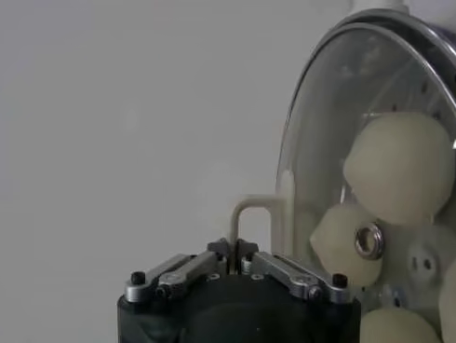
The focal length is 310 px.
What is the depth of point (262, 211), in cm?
56.6
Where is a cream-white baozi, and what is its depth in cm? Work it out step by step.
Pixel: (399, 162)
Edges: (378, 216), (428, 116)
Size in pixels = √((428 − 378)² + (216 − 116)²) = 112 px
Real size ≈ 6.4 cm
Distance = focal length × real size ÷ size in pixels = 310 × 6.4 ÷ 112 = 17.7 cm
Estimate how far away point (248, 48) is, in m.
0.597
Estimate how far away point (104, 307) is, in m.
0.534
